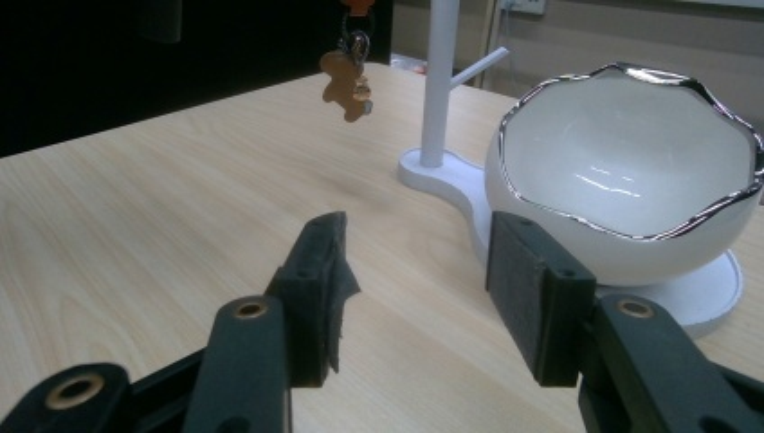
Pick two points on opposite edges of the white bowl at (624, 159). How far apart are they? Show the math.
True size ≈ 13.1 cm
Edge pixels: (525, 96), (732, 240)
Apparent size = √((732 − 525)² + (240 − 96)²) = 252 px
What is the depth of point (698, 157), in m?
0.22
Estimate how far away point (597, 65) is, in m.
1.48
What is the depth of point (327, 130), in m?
0.44
